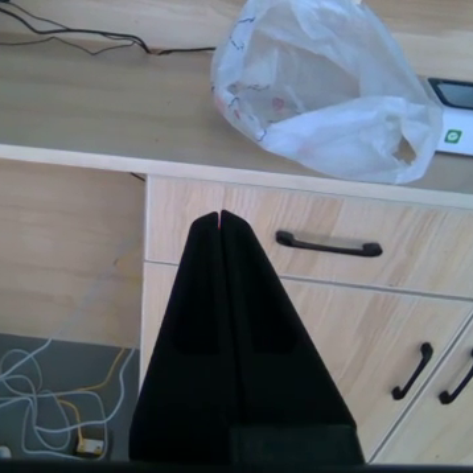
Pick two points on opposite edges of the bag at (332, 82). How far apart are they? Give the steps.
Real size ~ 27.3 cm
Edge pixels: (226, 37), (440, 128)
Apparent size = sqrt((440 - 226)**2 + (128 - 37)**2) = 233 px
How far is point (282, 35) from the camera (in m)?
0.649
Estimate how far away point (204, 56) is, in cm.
87.0
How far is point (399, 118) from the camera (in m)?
0.472
